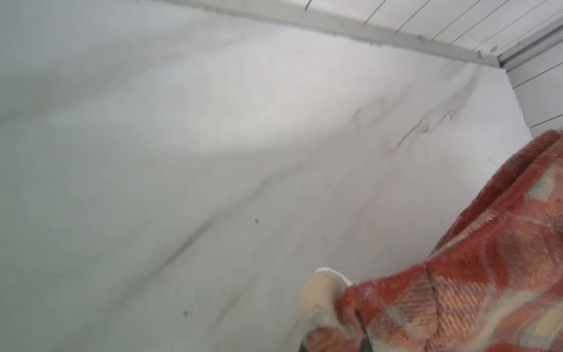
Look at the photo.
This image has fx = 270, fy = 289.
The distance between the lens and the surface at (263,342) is 14 cm.
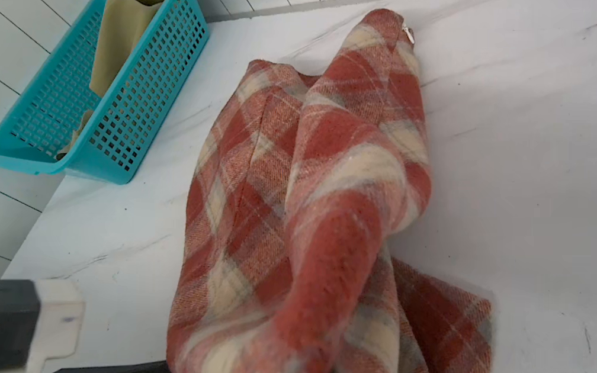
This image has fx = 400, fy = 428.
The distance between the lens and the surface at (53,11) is 67 cm.
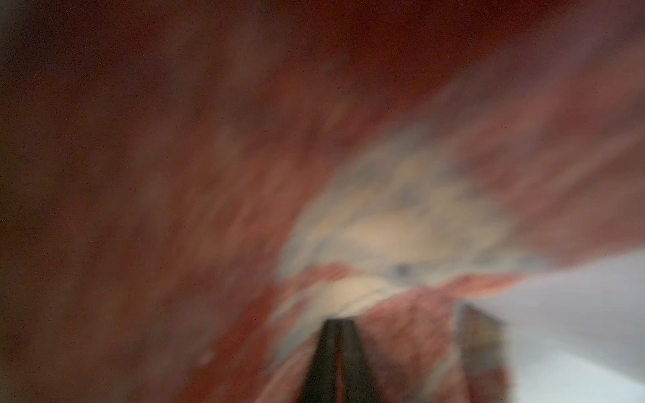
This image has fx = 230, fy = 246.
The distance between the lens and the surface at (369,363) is 8 cm.
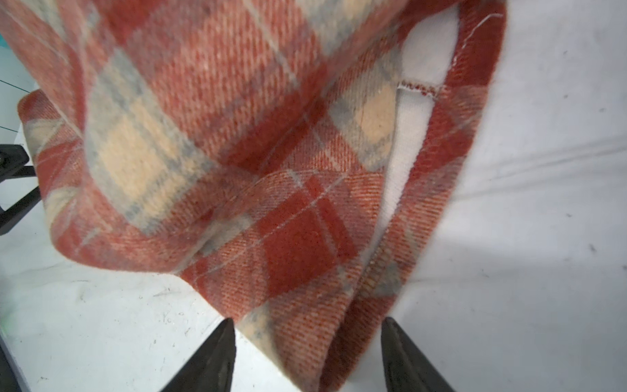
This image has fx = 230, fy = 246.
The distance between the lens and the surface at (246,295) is 12 cm.
